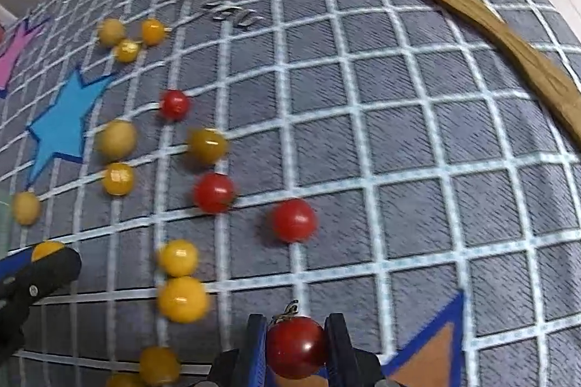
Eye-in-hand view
If the arm must approach the long wooden strip from the side without crossing over the red cherry tomato at (x=295, y=347) in the image, should it come from the left or right? right
If I crop a thin strip at a time from the right side, which of the long wooden strip or the red cherry tomato at (x=295, y=347) stays in the picture longer? the red cherry tomato
